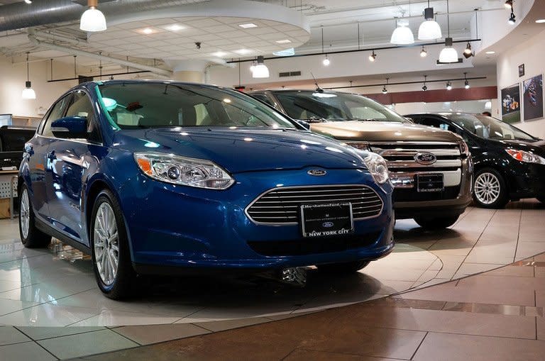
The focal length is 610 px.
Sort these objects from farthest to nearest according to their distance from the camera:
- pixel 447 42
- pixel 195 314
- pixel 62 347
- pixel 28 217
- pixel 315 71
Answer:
1. pixel 315 71
2. pixel 447 42
3. pixel 28 217
4. pixel 195 314
5. pixel 62 347

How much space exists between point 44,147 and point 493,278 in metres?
3.25

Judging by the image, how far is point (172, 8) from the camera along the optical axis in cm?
1270

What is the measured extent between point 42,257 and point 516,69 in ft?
43.8

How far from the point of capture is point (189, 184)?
2.97 metres

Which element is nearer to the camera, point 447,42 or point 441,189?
point 441,189

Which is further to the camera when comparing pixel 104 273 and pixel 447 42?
pixel 447 42

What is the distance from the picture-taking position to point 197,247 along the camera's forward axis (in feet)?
9.74

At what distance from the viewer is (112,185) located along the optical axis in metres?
3.21

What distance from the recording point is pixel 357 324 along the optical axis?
9.34 ft

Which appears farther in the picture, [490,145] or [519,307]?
[490,145]

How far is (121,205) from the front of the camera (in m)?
3.13

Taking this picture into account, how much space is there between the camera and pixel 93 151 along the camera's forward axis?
11.7 ft

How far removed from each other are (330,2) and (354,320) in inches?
524

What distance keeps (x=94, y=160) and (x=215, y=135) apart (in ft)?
2.39

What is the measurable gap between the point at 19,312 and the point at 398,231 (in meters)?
3.84

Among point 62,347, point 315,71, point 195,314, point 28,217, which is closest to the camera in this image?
point 62,347

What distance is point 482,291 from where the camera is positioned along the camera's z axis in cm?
350

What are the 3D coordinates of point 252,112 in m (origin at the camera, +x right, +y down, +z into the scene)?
(-0.13, -0.47, 4.19)

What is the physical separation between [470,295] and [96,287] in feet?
7.22

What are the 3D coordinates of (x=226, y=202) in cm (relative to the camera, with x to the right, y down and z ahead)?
(-22, 10, 291)

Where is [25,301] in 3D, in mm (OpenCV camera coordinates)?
(-1395, 684, 3457)

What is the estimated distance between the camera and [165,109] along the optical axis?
3.86 meters
